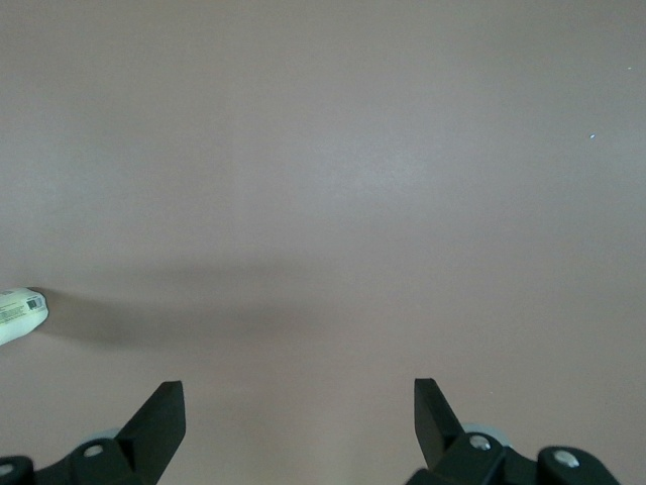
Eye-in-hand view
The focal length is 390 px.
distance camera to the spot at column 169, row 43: 0.60 m
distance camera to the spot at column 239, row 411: 0.66 m
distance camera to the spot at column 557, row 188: 0.64 m
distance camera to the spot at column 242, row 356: 0.65 m
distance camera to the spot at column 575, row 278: 0.66 m
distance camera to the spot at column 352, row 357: 0.66 m
